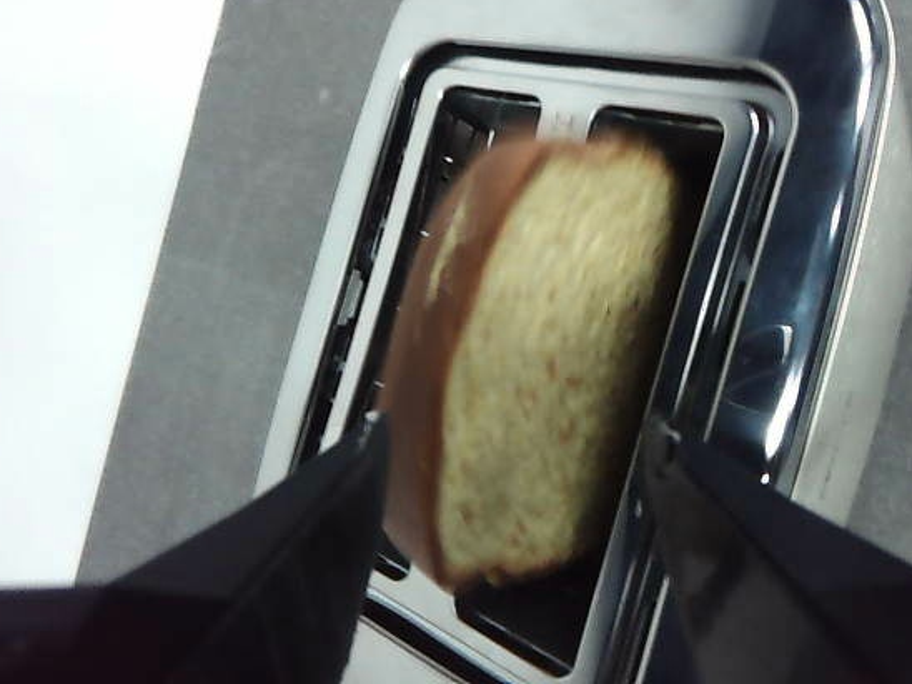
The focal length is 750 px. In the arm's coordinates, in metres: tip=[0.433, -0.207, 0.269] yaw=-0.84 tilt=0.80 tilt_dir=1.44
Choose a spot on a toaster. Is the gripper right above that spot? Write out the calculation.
Toaster: pixel (723, 35)
Spot straight below the gripper: (524, 467)
Gap right in the picture: about 0.017 m
Gap up in the picture: about 0.104 m
Picture right, in the arm's axes = (cos(yaw), sin(yaw)) = (cos(-0.84), sin(-0.84)) = (0.667, -0.745)
Picture up, in the arm's axes = (-sin(yaw), cos(yaw)) = (0.745, 0.667)
Move = gap right * picture right + gap up * picture up = 0.017 * (0.667, -0.745) + 0.104 * (0.745, 0.667) = (0.089, 0.057) m
Goal = tip + move = (0.433, -0.207) + (0.089, 0.057) = (0.522, -0.150) m
Length of the move = sqrt(0.089^2 + 0.057^2) = 0.106 m
Lined up (within 0.02 m)? 0.106 >= 0.02, so no
